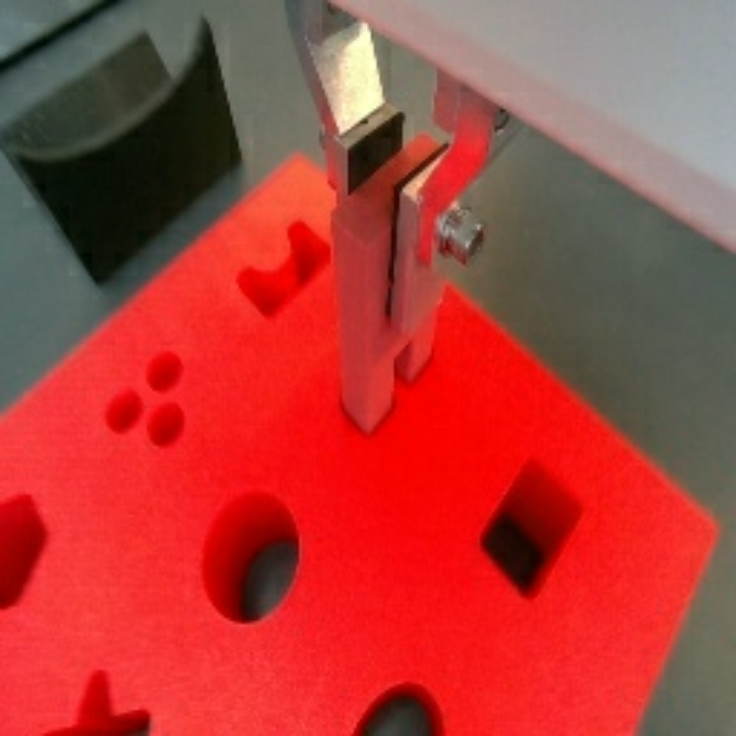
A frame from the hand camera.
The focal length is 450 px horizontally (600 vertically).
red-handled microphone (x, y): no red-handled microphone in view
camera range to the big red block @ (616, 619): 0.15 m
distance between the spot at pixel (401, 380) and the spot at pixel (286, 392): 0.05 m
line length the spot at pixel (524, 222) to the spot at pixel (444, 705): 0.22 m
